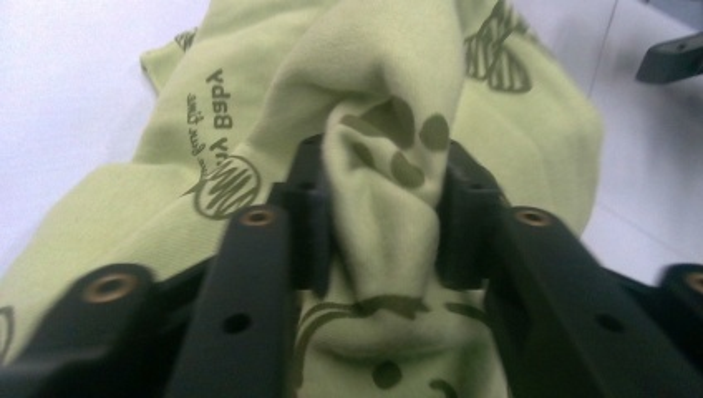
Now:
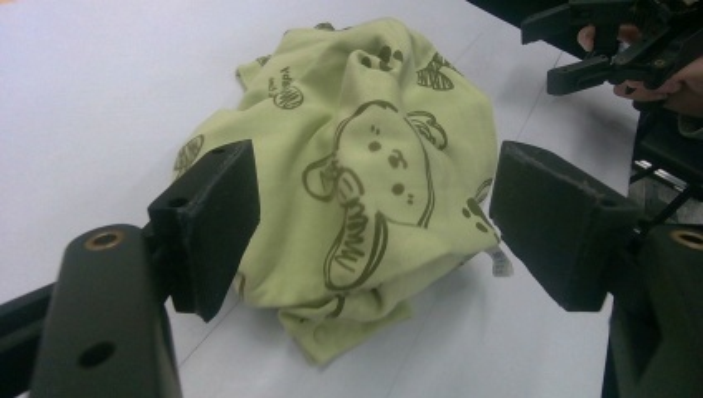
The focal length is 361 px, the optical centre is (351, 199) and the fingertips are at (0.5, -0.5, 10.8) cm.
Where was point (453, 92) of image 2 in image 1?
[530, 100]
